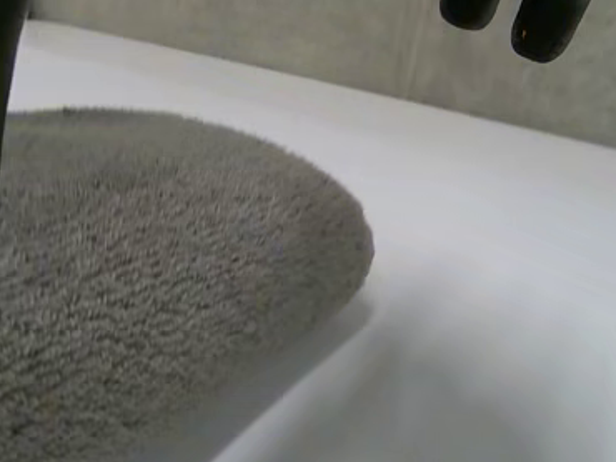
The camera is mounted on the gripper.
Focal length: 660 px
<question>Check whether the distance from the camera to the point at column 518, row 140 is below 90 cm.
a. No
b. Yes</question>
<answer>b.</answer>
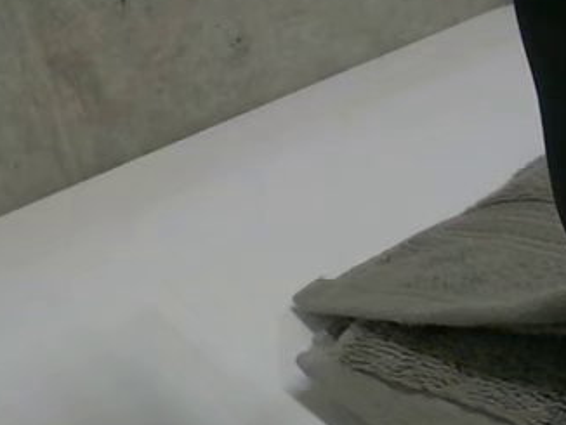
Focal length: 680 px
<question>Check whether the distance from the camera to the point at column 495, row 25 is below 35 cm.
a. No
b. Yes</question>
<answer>a.</answer>
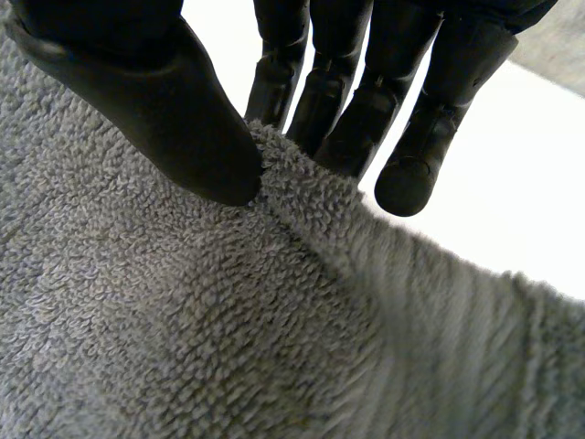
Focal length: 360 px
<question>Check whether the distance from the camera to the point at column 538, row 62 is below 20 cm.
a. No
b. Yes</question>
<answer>a.</answer>
